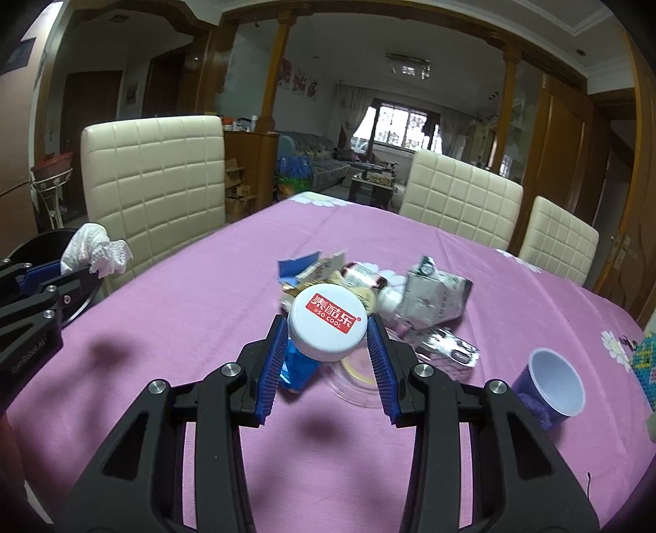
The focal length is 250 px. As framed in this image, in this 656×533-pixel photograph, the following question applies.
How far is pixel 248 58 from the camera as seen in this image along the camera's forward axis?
2.102m

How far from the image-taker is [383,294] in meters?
0.245

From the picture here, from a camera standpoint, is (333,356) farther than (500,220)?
No

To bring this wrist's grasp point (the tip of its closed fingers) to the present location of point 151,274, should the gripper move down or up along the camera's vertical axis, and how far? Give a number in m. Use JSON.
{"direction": "up", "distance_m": 0.023}

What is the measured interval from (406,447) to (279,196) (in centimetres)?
272.5

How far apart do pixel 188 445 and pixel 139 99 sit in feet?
13.370

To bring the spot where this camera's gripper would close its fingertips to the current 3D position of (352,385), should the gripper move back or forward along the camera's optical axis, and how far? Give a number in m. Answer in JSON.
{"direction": "forward", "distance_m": 0.056}

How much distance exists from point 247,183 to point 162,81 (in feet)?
7.429

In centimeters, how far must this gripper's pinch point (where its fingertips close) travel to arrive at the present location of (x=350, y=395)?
8.2

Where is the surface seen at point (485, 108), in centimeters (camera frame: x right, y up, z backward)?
(302.9, 296.5, -346.2)

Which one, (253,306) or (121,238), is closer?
(253,306)

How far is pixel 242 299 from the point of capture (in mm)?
254

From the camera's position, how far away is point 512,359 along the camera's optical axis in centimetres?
22.6

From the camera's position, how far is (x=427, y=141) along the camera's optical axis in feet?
15.690

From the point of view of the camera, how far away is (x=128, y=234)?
0.402 metres

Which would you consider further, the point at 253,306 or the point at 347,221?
the point at 347,221

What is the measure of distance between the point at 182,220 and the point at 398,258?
19.82 inches

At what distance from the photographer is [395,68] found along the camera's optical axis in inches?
125.76

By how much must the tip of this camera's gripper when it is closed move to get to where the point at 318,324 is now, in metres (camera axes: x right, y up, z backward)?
(-0.005, 0.008, 0.013)

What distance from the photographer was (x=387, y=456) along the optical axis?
0.433 ft

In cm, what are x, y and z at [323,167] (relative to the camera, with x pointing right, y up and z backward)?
(-6.4, 148.1, -372.7)

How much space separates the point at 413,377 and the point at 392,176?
3.799 m

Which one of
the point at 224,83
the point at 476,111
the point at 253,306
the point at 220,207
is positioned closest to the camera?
the point at 253,306

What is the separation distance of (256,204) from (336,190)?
1914 mm

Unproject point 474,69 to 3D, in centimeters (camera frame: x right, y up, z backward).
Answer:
(210.7, 278.2, -234.3)

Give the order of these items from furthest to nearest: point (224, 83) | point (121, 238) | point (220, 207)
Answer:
point (224, 83)
point (220, 207)
point (121, 238)

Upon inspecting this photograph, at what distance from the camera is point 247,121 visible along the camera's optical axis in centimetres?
221.4
